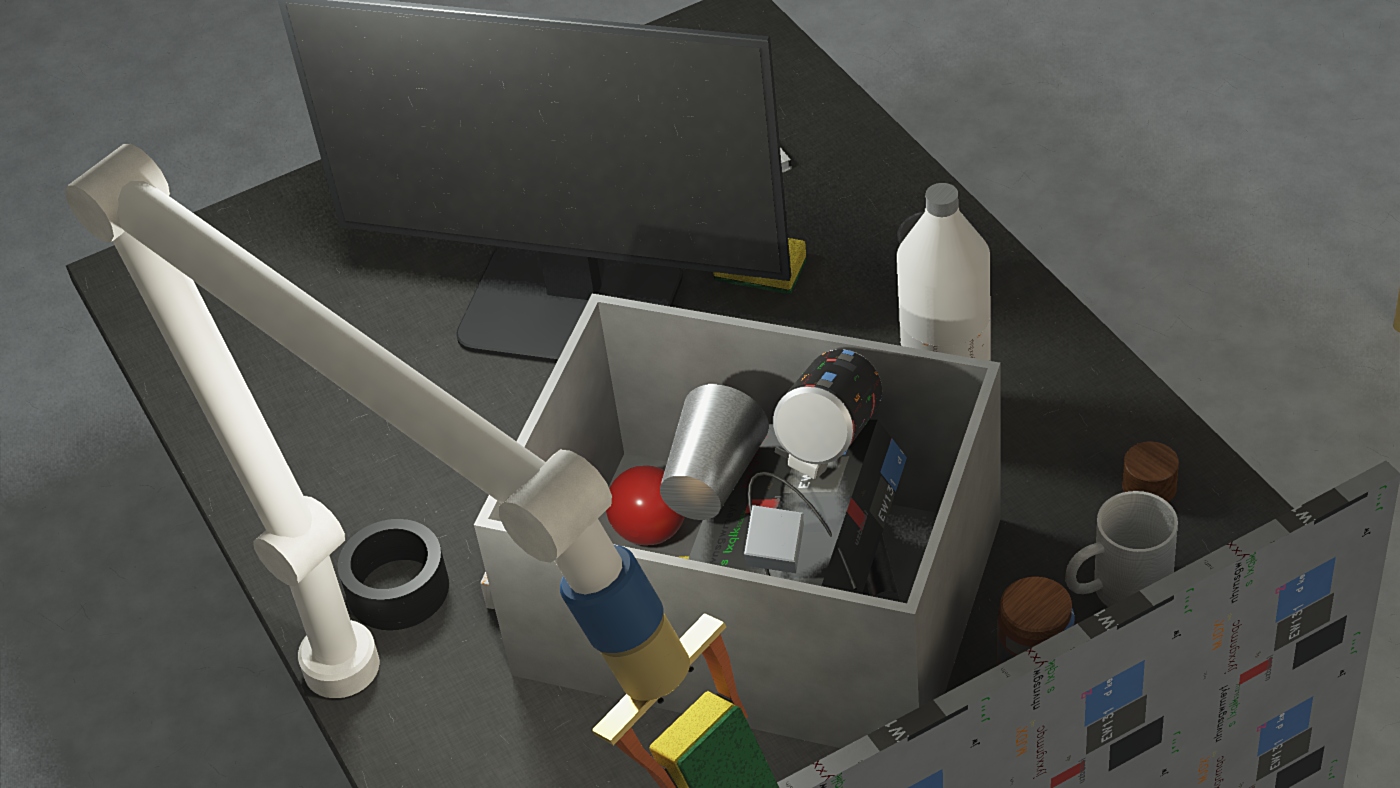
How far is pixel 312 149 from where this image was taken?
12.467 feet

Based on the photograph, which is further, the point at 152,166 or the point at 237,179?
the point at 237,179

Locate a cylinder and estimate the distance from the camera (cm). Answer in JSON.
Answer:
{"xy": [1151, 470], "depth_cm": 226.5}

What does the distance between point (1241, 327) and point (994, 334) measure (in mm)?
978

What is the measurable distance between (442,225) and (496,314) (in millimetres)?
115

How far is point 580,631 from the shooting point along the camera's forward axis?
2.124m

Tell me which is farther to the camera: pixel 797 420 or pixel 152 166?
pixel 797 420

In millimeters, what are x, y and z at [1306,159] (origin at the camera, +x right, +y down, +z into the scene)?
(923, -357, 3561)

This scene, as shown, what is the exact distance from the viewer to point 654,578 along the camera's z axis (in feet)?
6.652

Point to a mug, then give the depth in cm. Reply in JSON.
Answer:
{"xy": [1128, 547], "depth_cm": 223.4}

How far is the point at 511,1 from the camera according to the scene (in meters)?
4.027

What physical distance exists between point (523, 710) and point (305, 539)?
0.894 feet

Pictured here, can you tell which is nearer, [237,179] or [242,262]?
[242,262]

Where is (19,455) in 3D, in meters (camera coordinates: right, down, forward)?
(-0.983, 0.089, 3.380)

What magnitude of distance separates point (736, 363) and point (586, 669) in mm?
325

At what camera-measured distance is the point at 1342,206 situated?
11.425 feet

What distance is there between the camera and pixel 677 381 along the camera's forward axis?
2.286 m

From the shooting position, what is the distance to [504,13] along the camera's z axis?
2.272 metres

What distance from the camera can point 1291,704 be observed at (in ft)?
7.435
